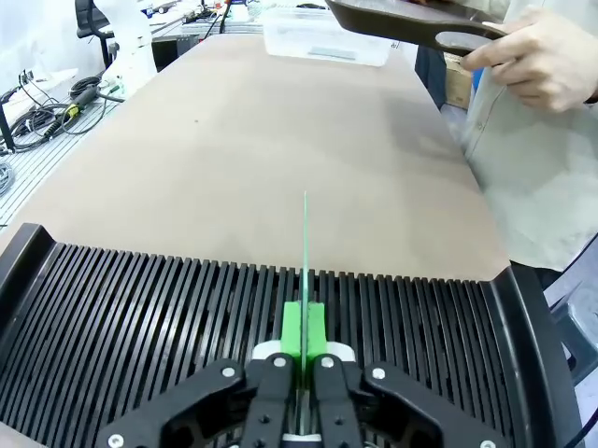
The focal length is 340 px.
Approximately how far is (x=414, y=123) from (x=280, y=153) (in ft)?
0.816

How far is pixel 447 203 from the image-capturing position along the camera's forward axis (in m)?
0.372

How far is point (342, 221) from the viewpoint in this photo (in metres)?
0.339

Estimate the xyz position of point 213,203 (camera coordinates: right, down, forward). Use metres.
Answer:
(-0.091, -0.032, 0.350)

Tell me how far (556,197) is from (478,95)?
0.706 ft

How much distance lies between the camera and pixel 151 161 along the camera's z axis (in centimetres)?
40.3

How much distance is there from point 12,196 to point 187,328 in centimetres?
66.8

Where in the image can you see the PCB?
(306, 253)

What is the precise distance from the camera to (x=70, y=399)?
171 millimetres

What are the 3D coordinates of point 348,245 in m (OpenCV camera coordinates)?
(0.048, 0.012, 0.318)

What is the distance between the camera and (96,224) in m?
0.319

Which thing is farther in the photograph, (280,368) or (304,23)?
(304,23)

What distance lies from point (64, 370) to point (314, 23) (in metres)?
0.755

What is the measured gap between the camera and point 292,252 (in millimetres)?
308

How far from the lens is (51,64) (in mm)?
2209

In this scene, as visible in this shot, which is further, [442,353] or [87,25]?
[87,25]

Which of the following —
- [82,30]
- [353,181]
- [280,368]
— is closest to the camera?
[280,368]

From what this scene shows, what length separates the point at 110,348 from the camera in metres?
0.206
